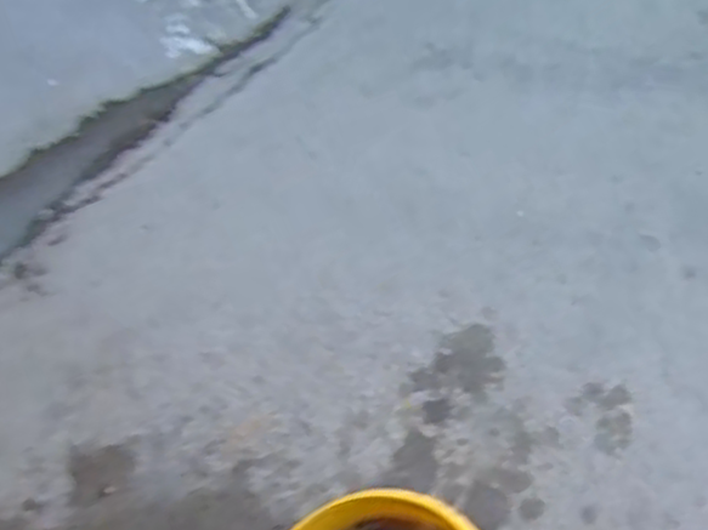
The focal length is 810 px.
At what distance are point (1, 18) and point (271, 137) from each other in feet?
2.13

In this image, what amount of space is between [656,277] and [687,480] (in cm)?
28.3

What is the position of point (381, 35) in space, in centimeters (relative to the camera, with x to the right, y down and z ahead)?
(5.1, -41.6, 142.6)

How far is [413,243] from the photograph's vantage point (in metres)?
1.22

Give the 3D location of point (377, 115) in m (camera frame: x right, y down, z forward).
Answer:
(0.041, -0.253, 1.343)

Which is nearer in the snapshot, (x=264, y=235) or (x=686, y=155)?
(x=686, y=155)

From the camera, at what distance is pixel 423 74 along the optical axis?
136.3 cm

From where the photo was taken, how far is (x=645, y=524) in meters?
1.05

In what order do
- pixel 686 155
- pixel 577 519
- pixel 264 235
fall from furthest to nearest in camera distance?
1. pixel 264 235
2. pixel 686 155
3. pixel 577 519

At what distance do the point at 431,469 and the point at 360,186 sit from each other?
17.18 inches

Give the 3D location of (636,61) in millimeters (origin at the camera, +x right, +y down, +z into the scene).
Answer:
(487, -350, 1311)

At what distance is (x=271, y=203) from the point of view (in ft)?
4.36

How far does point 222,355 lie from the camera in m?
1.25

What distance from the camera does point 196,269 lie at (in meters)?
1.31

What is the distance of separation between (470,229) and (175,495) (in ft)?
1.78

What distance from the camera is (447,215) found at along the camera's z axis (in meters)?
1.22

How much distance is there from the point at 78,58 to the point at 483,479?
3.524 ft

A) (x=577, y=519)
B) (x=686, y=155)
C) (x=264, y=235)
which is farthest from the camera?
(x=264, y=235)

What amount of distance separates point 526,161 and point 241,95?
1.747ft

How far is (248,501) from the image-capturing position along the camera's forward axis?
1151mm

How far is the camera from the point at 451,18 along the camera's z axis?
1418mm

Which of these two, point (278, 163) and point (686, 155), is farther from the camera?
point (278, 163)
